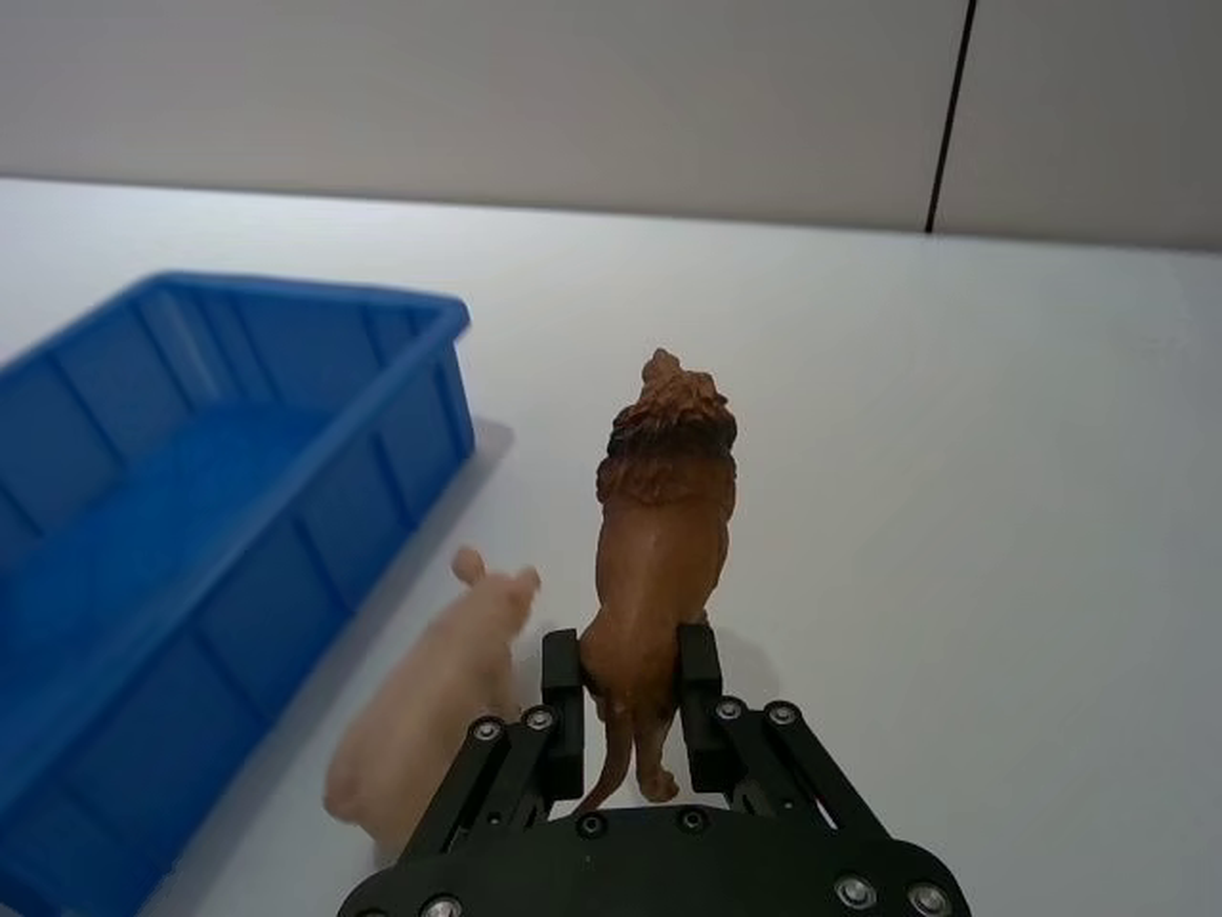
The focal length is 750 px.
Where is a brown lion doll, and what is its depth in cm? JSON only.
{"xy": [661, 516], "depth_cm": 16.5}
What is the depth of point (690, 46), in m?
0.462
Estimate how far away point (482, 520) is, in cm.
31.9
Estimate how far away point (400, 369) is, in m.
0.281
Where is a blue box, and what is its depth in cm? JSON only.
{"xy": [411, 449], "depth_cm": 30.1}
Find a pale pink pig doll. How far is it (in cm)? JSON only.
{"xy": [430, 707], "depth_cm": 19.5}
